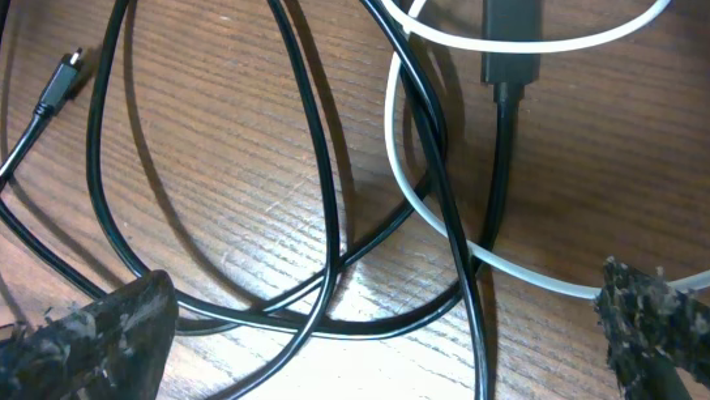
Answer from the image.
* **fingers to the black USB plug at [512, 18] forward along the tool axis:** 62 mm
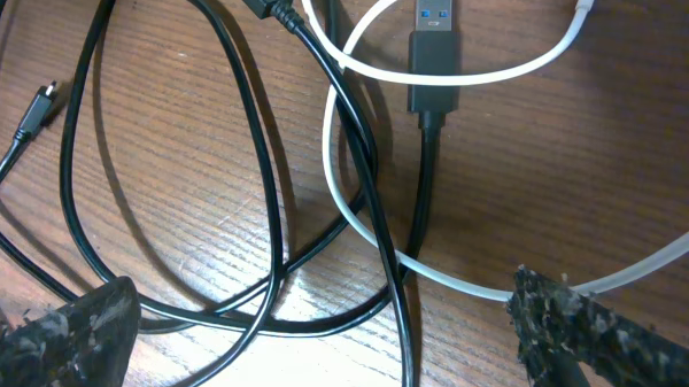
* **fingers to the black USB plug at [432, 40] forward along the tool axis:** 64 mm
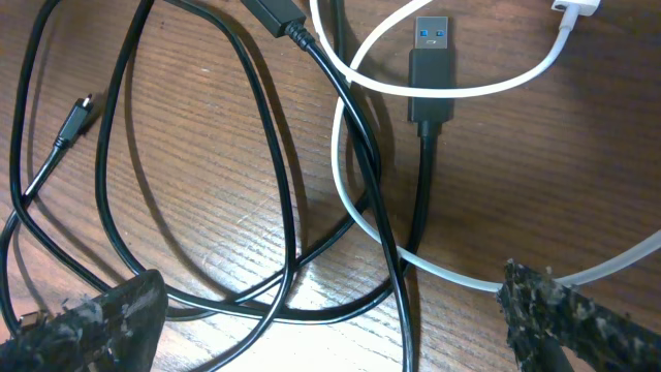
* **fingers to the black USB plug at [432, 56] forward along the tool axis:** 64 mm
